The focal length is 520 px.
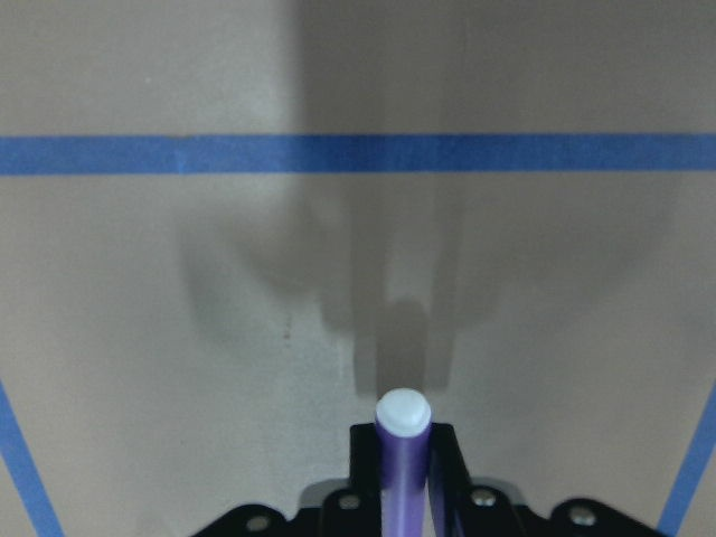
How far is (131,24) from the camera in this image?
11.9 centimetres

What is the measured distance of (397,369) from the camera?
16.9 centimetres

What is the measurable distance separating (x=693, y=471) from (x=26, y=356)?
9.41 inches

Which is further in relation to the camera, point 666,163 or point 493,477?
point 493,477

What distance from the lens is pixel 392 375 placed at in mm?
170

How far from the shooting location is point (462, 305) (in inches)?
6.25

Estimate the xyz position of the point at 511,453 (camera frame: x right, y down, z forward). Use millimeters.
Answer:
(54, 68, 189)

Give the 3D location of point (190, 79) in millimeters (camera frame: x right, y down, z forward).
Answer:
(-42, -46, 126)

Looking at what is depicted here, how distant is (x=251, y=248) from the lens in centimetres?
14.7

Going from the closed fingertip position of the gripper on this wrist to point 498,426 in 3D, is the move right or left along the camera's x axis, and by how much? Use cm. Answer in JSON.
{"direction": "right", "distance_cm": 3.6}

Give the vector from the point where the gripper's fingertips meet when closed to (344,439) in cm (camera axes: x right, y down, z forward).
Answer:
(-1.8, 0.2, 2.2)

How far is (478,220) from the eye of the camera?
0.479ft

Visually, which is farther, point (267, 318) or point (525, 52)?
point (267, 318)

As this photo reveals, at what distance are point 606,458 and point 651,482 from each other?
2.5 cm

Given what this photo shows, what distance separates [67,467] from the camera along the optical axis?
18.4cm

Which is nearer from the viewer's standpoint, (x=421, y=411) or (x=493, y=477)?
(x=421, y=411)

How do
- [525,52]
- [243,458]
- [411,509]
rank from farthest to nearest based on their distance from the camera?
1. [243,458]
2. [411,509]
3. [525,52]

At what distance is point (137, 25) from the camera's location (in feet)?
0.392

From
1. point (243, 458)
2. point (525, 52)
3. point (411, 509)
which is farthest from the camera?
point (243, 458)

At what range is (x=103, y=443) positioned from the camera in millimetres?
179

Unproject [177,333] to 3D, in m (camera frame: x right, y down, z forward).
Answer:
(-0.057, 0.021, 0.160)

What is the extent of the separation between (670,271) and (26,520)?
243mm

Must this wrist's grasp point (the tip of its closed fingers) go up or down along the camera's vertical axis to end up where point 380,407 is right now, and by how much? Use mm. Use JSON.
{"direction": "up", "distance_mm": 19}

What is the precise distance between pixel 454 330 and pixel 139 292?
9.6 centimetres

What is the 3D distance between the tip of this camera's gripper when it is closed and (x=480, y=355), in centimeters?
4.1

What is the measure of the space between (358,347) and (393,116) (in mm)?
72
